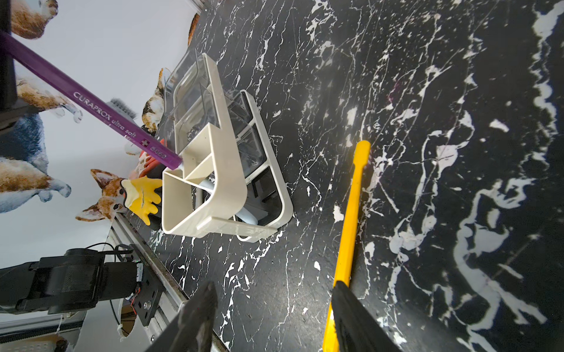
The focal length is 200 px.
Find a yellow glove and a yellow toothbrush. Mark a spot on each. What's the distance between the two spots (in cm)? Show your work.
Yellow glove: at (142, 197), depth ≈ 46.9 cm
Yellow toothbrush: at (363, 145), depth ≈ 18.8 cm
Difference in the image plane ≈ 40.3 cm
Depth difference = 46.9 - 18.8 = 28.1 cm
Total distance = sqrt(difference in the image plane^2 + depth difference^2) = sqrt(40.3^2 + 28.1^2) = 49.1 cm
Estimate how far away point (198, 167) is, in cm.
17.4
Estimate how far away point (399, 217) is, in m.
0.17
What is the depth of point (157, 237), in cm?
42.1
